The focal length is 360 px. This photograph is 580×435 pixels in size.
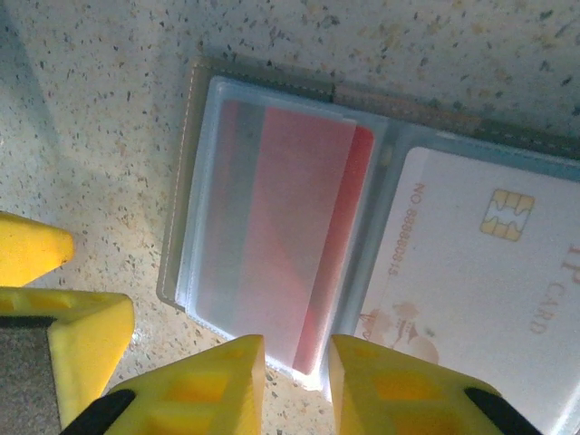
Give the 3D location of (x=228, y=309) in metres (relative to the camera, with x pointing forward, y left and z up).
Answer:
(0.134, 0.024, -0.033)

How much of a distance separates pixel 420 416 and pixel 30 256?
0.614ft

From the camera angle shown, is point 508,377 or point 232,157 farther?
point 232,157

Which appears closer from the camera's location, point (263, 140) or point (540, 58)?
point (540, 58)

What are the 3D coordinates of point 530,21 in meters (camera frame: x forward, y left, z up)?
(0.085, -0.058, 0.048)

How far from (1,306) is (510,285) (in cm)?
13.3

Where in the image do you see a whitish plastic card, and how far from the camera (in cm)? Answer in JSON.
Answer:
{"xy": [471, 271], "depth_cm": 9.0}

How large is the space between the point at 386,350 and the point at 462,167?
4.8 centimetres

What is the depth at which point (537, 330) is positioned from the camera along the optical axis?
85 millimetres

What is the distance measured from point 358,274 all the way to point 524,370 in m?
0.048

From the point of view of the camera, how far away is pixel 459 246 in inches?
3.56

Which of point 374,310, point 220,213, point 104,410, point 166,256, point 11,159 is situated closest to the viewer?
point 104,410

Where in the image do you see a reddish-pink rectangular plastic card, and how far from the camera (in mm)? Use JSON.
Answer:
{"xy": [309, 245], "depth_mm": 112}

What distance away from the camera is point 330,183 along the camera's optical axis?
0.105 meters

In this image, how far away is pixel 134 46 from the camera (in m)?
0.153

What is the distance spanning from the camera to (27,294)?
10.4cm

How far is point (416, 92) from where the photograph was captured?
3.95 inches

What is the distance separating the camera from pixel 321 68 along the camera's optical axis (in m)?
0.113

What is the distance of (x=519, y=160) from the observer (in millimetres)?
81
